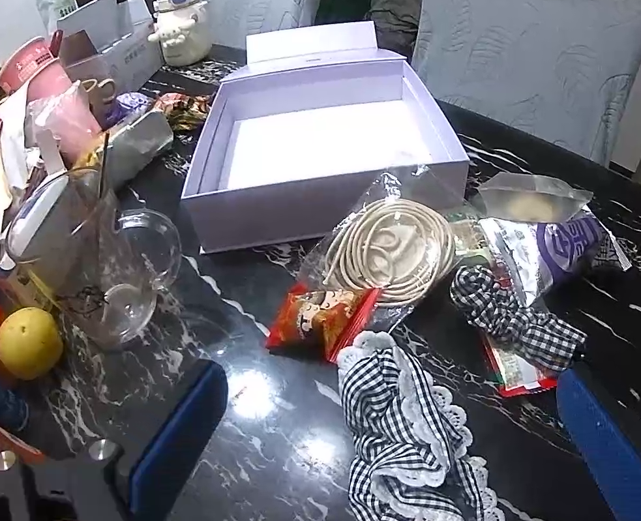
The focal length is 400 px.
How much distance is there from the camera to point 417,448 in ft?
0.495

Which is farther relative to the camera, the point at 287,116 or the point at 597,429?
the point at 287,116

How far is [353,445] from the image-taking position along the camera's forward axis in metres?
0.210

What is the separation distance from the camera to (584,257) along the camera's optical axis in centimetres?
22.9

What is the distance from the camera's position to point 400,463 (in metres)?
0.149

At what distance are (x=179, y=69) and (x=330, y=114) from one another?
1.289 feet

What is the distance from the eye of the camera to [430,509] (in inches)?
5.51

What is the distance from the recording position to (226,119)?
16.97 inches

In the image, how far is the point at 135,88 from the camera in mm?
607

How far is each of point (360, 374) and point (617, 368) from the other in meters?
0.182

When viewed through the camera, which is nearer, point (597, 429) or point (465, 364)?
point (597, 429)

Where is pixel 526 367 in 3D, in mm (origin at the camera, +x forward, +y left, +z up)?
(212, -122, -66)

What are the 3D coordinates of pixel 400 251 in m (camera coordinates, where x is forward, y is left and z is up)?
(0.258, -0.052, 0.006)

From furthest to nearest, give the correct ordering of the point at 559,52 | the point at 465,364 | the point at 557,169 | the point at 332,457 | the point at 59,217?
1. the point at 559,52
2. the point at 557,169
3. the point at 59,217
4. the point at 465,364
5. the point at 332,457

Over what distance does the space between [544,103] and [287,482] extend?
64.2 centimetres

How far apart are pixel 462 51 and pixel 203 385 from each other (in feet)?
2.304

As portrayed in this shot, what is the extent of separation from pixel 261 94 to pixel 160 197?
0.169 meters

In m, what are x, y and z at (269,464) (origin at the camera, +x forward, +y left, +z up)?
(0.208, 0.033, -0.116)

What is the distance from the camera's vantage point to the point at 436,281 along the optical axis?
0.821ft

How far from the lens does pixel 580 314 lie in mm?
239

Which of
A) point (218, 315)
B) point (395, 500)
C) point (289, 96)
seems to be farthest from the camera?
point (289, 96)

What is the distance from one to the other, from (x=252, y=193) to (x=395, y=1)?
2043 millimetres
